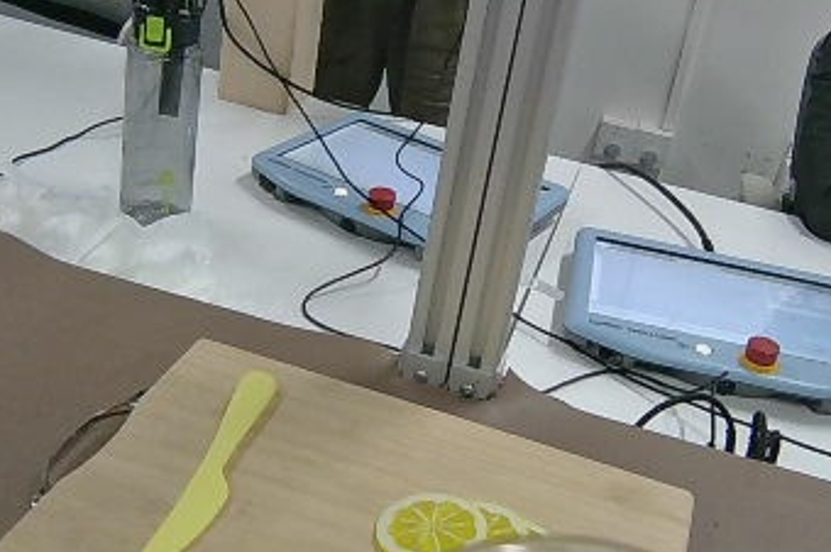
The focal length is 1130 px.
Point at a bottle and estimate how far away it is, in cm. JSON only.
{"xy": [162, 30], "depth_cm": 100.3}
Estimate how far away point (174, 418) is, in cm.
66.1
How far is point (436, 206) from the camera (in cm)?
70.0
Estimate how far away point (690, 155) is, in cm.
268.5
